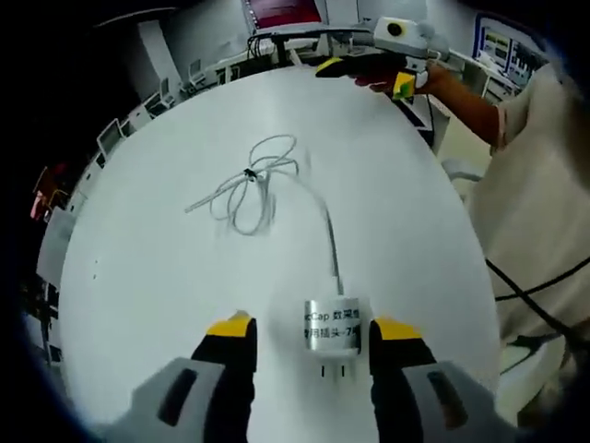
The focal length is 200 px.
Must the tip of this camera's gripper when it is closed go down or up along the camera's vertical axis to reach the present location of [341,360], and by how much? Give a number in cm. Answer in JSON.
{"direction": "down", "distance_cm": 5.0}

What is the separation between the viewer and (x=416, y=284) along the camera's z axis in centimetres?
14.1

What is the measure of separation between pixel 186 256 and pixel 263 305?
110 mm

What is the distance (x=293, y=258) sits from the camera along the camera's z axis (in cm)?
16.9

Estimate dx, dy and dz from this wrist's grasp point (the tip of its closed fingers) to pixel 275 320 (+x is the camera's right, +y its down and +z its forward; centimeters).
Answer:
(-2.5, 2.5, 2.0)

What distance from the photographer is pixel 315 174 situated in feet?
0.701

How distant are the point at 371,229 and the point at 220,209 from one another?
0.546ft

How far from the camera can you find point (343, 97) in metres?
0.310

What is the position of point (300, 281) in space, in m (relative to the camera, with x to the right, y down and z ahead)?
(-0.007, 0.044, 0.158)

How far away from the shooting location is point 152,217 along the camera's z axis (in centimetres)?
22.9

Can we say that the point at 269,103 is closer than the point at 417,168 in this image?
No

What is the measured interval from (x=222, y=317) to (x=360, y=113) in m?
0.336

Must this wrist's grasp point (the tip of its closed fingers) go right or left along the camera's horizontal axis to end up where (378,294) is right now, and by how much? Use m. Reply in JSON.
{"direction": "right", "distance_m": 0.058}

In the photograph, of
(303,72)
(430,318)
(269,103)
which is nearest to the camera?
(430,318)

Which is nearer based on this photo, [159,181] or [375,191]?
[375,191]

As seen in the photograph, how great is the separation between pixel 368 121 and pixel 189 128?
404mm

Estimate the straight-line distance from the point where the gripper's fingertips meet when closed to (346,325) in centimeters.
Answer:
3.2

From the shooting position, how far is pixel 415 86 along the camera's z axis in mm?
159

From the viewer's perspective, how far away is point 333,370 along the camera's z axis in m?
0.119

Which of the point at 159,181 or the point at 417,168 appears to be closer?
the point at 417,168

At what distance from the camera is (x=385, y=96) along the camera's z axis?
30.2 cm

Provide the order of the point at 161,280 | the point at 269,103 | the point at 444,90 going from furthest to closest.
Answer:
the point at 269,103
the point at 444,90
the point at 161,280

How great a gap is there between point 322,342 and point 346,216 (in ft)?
0.381

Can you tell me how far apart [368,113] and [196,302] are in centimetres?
35.5

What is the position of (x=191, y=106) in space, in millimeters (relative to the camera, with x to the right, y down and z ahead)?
(-400, -413, 472)

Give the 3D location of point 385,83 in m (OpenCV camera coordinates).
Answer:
(0.118, -0.223, 0.221)

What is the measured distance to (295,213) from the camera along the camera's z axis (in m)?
0.192
